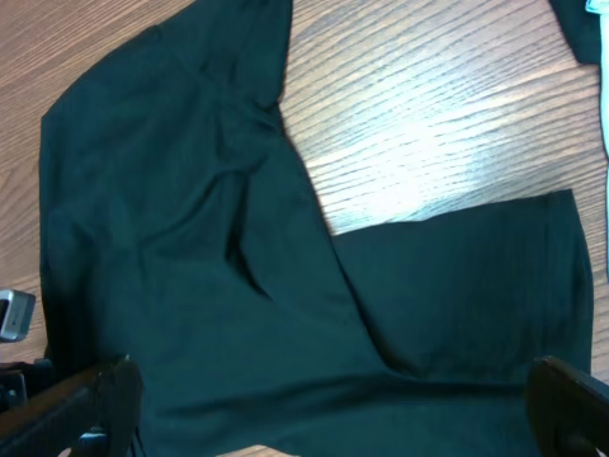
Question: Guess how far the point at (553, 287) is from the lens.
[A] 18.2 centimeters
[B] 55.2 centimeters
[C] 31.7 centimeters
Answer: [C] 31.7 centimeters

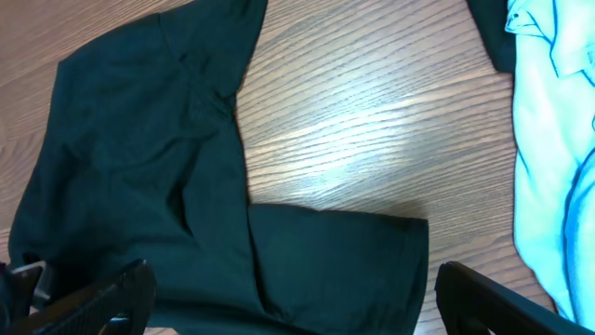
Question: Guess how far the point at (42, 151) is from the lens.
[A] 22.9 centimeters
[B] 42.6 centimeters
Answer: [B] 42.6 centimeters

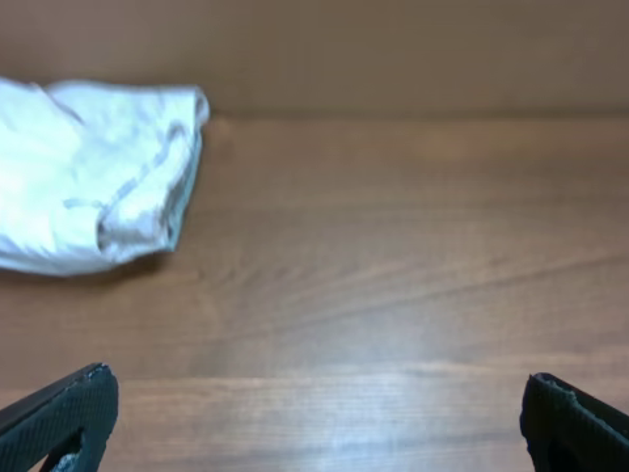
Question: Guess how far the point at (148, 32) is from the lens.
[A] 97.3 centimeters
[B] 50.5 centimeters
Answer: [B] 50.5 centimeters

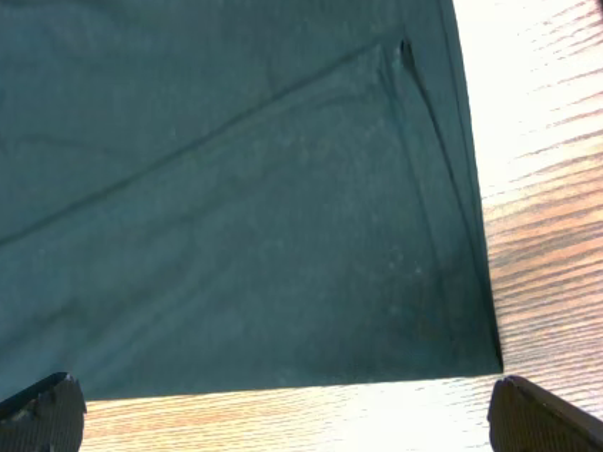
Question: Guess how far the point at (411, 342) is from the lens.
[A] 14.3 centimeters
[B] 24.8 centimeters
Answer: [B] 24.8 centimeters

